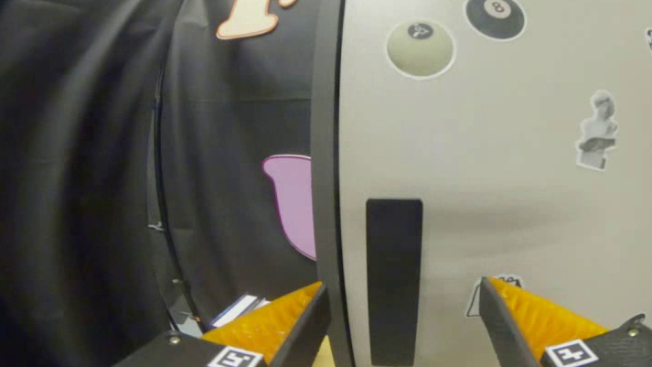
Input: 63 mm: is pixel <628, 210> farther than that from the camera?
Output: Yep.
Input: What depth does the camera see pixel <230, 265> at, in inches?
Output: 30.0
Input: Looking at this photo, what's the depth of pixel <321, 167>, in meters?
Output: 0.187
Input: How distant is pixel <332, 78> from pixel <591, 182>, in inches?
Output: 7.5
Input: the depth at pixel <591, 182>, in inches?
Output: 5.5
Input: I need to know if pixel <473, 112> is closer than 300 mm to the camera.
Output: Yep.
